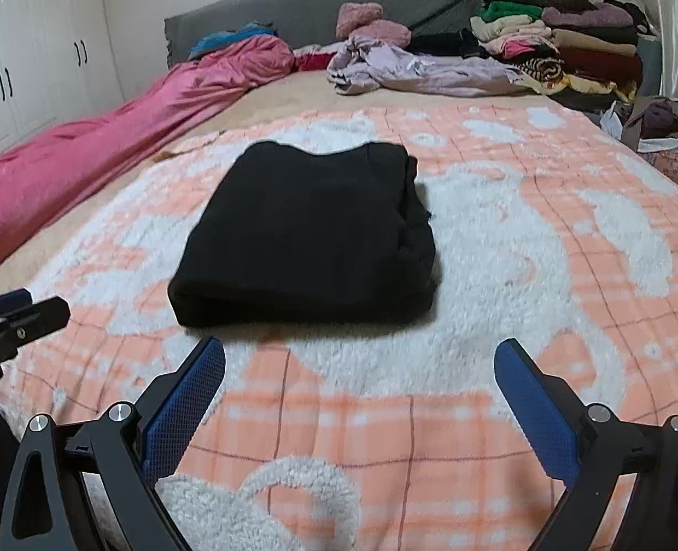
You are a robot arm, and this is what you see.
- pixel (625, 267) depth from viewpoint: 21.4 centimetres
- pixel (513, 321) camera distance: 20.2 centimetres
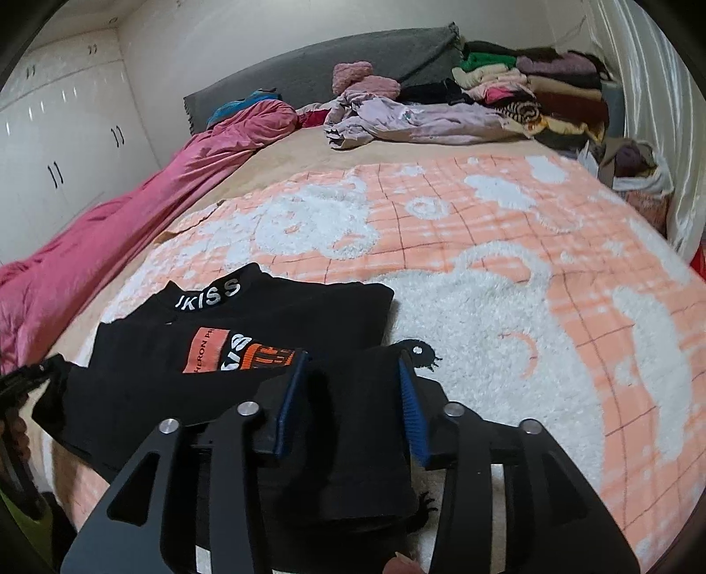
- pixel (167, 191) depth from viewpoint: 65.3 centimetres
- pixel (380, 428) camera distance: 10.9 centimetres
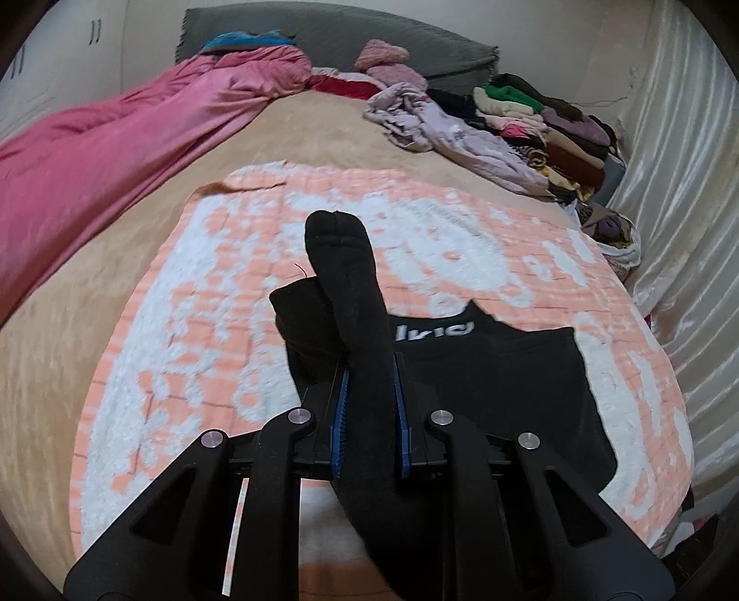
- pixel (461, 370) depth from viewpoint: 25.1 centimetres
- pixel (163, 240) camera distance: 29.9 centimetres
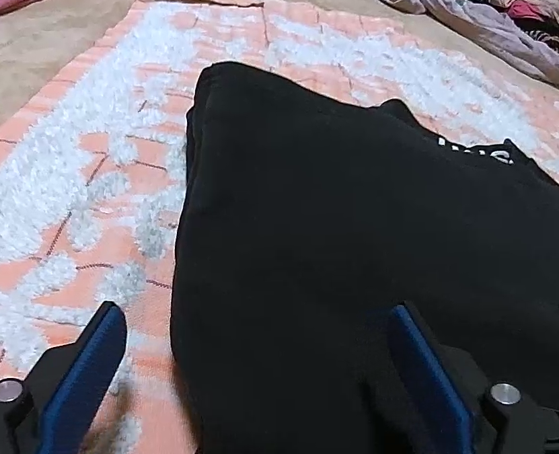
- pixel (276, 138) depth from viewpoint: 21.3 centimetres
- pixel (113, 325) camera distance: 10.1 centimetres
